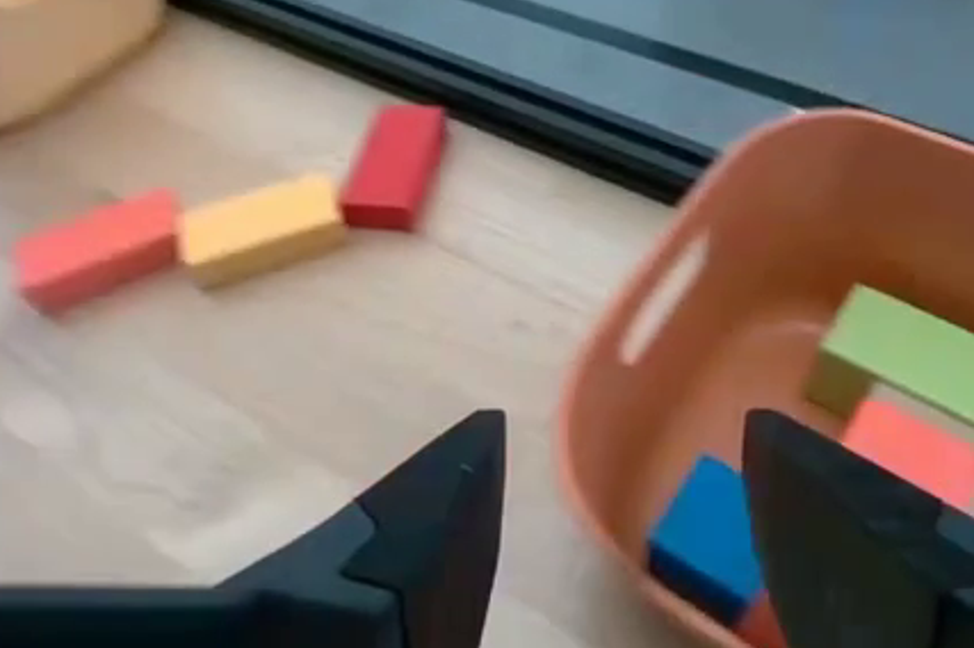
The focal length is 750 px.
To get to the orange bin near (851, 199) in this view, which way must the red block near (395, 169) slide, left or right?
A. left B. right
B.
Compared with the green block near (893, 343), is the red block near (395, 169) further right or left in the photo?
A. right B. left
B.
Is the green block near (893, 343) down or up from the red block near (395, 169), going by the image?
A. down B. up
A.
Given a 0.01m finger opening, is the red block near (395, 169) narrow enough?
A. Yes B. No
B.
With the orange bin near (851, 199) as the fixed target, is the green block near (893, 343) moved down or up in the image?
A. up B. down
A.
